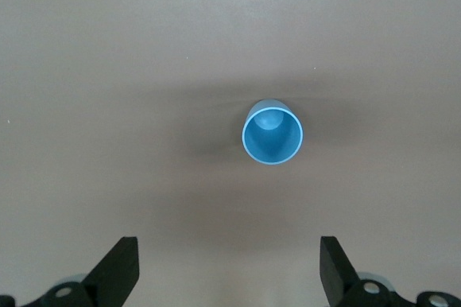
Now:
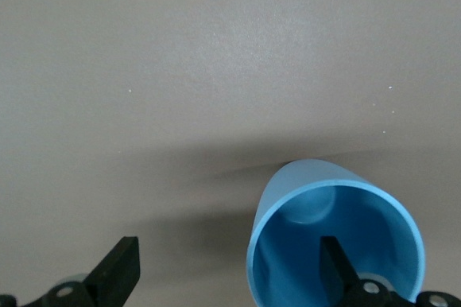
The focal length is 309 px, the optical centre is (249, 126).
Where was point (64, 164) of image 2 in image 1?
[151, 85]
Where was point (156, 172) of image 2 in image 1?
[197, 92]
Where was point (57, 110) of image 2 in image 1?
[149, 58]
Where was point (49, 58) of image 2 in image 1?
[146, 31]
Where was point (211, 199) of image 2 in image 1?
[223, 108]
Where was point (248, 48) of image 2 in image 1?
[247, 35]
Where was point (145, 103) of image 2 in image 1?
[194, 58]
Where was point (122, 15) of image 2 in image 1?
[185, 13]
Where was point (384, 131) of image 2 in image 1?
[308, 81]
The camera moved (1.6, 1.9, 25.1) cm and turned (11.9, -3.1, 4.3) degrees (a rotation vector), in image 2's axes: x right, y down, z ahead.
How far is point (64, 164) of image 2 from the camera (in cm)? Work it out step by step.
Match in image 1: (151, 85)
Lens distortion: small
Corrected for the turn = (151, 85) rotated by (-11.9, 3.1, -4.3) degrees = (169, 156)
Parallax in x = 169 - 64 = 105 px
Pixels from centre = 169 - 249 = -80 px
Depth = (focal length × move right - pixels from centre × move ahead) / parallax = (309 × 1.6 - (-80) × 25.1) / 105 = (494.4 - (-2008)) / 105 = 2502.4 / 105 = 23.8 cm
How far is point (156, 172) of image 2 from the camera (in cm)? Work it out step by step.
Match in image 1: (197, 92)
Lens distortion: small
Corrected for the turn = (197, 92) rotated by (-11.9, 3.1, -4.3) degrees = (214, 160)
Parallax in x = 214 - 156 = 58 px
Pixels from centre = 214 - 249 = -35 px
Depth = (focal length × move right - pixels from centre × move ahead) / parallax = (309 × 1.6 - (-35) × 25.1) / 58 = (494.4 - (-878.5)) / 58 = 1372.9 / 58 = 23.7 cm
